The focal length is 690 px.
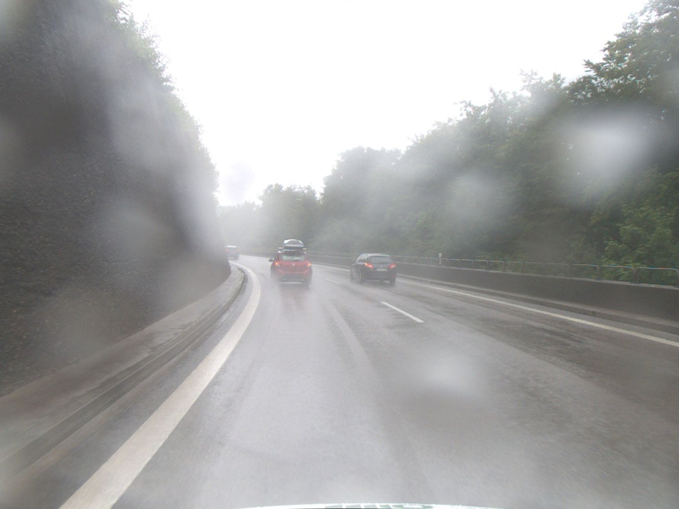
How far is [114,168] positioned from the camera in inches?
491

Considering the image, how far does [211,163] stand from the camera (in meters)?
40.6

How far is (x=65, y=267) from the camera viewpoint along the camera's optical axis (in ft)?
28.4

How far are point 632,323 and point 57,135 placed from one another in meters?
12.5

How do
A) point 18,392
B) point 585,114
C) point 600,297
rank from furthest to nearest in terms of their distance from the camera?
point 585,114 > point 600,297 > point 18,392

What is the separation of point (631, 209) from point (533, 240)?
2798 centimetres

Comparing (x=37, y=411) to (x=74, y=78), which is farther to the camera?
(x=74, y=78)

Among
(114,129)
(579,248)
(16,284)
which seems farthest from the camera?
(579,248)

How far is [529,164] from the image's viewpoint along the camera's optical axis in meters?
47.6

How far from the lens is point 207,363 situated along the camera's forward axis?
9331 mm

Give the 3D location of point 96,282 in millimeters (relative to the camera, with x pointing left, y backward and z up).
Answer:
(3466, -9794, -383)

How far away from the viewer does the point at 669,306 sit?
15579 mm

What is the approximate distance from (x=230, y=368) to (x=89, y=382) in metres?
2.12

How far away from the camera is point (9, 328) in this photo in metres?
6.81

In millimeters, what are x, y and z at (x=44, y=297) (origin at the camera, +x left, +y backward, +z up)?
(3330, -7767, -461)

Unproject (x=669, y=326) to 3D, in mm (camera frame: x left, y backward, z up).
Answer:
(-6809, -14090, -1423)

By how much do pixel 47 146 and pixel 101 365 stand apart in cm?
296

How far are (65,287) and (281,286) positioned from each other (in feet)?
66.3

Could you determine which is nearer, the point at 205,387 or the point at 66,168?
the point at 205,387

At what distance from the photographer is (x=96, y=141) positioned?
38.0ft

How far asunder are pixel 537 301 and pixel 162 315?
1275 cm

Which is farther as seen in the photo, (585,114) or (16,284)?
(585,114)

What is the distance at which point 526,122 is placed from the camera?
48550mm
